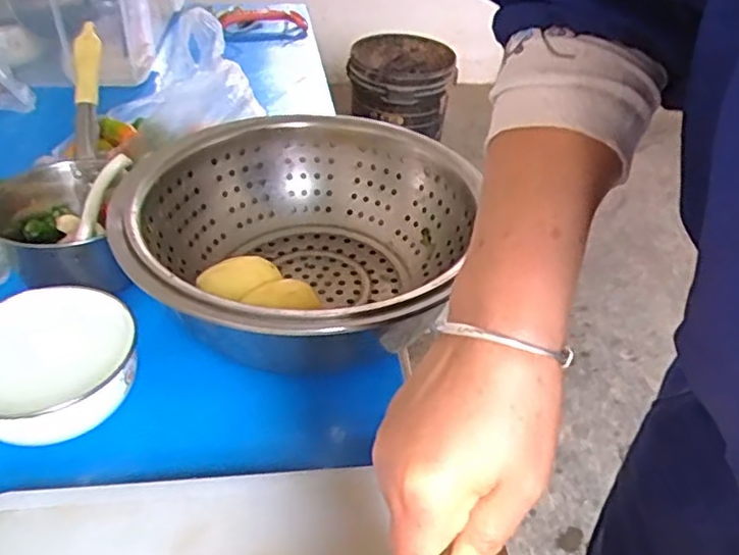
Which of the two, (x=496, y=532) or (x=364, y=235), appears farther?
(x=364, y=235)

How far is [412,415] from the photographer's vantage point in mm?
288

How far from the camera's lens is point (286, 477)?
445 mm

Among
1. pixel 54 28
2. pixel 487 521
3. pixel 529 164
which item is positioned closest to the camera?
pixel 487 521

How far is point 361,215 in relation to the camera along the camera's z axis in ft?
2.44

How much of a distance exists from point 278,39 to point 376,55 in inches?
36.20

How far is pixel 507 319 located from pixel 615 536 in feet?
0.98

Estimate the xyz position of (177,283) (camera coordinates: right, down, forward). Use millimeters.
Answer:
(-146, 4, 507)

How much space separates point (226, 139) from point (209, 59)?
0.598 feet

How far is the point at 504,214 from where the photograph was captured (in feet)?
1.02

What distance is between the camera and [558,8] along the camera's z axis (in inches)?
12.12

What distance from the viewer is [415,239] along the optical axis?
0.70 meters

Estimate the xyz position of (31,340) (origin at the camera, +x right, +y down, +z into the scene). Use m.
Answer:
(-0.270, 0.050, 0.531)

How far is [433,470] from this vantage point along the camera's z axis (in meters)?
0.27

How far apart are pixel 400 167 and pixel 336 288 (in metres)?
0.15

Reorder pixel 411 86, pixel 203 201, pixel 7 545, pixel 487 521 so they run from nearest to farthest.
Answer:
1. pixel 487 521
2. pixel 7 545
3. pixel 203 201
4. pixel 411 86

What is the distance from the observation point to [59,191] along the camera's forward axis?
0.73m

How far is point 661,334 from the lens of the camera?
167.9 cm

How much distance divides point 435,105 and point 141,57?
3.519 feet

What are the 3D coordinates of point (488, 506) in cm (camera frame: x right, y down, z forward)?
(5.0, 9.6, 27.9)

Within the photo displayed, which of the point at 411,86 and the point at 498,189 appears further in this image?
the point at 411,86

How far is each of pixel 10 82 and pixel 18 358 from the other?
22.98 inches

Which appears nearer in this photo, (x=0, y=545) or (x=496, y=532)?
(x=496, y=532)
